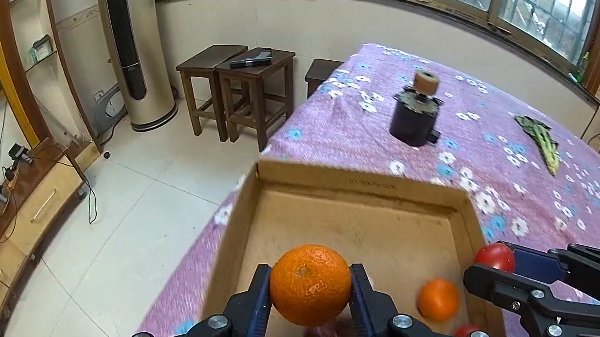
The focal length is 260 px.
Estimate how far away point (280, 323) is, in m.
0.168
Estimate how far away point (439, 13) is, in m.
0.869
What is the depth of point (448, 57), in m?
1.008
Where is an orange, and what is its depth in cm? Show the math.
Location: (311, 277)
Endpoints: (269, 285), (350, 285)
Apparent span = 350 - 269 = 81 px
Real span ≈ 3.3 cm
Depth = focal length · real span / apparent span = 260 · 3.3 / 81 = 10.6 cm
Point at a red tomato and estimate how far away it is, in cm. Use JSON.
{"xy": [497, 255], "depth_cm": 12.3}
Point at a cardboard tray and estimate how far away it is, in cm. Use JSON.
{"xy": [411, 232], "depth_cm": 23.0}
